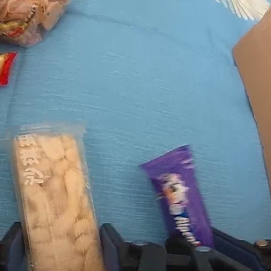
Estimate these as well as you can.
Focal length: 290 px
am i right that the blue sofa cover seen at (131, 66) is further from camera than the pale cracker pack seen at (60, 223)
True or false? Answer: true
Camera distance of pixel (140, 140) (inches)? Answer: About 8.7 inches.
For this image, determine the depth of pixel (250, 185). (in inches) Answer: Depth: 9.8 inches.
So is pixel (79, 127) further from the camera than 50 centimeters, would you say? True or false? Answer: false
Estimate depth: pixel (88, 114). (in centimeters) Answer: Depth: 21.6 centimeters.
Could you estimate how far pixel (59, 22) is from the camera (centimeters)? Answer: Maybe 25.2 centimeters.
